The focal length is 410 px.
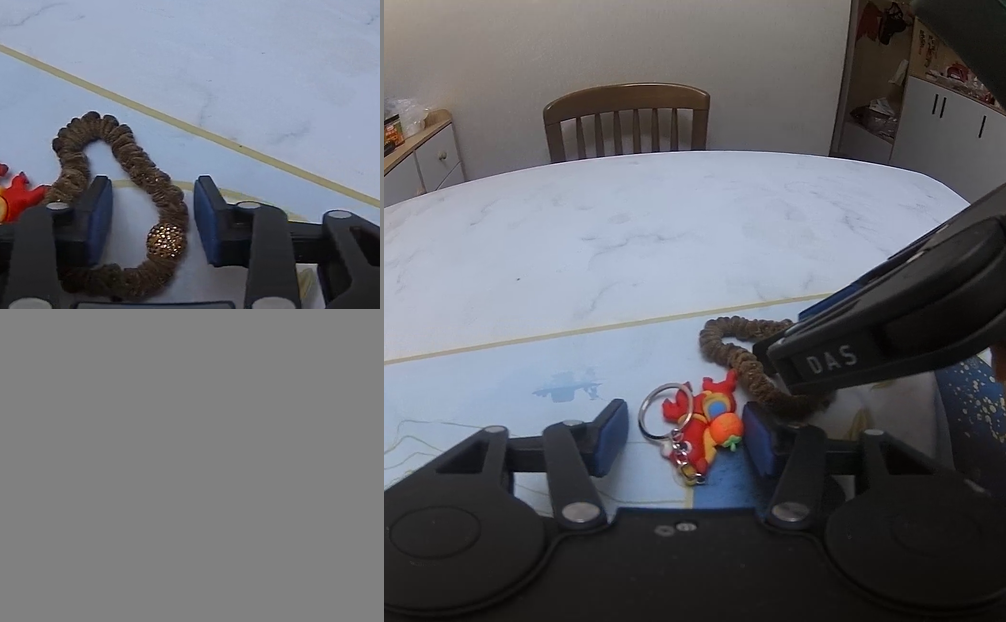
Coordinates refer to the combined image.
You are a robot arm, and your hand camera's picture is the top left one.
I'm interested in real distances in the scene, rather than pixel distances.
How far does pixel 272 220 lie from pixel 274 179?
8.5 cm

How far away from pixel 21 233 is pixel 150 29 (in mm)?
147

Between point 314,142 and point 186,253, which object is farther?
point 314,142

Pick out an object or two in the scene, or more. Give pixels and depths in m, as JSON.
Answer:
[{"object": "brown beaded scrunchie", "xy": [123, 194], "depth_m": 0.170}]

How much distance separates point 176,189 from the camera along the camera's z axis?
0.537ft

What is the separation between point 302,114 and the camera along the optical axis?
7.57 inches

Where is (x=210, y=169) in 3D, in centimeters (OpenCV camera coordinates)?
(0.9, 0.6, 17.8)

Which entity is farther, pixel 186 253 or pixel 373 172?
pixel 373 172

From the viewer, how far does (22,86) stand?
0.608ft

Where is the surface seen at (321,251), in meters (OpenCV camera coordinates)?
(0.032, 0.024, 0.095)

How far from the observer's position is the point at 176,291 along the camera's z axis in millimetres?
157

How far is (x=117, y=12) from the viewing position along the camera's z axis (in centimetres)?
20.7

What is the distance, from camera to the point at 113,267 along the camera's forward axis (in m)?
0.150

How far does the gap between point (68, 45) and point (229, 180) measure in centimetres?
10.3

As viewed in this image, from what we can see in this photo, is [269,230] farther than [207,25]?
No

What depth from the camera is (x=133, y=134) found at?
0.181 metres

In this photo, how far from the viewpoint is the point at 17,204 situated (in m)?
0.150

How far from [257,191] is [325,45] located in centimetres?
9.1
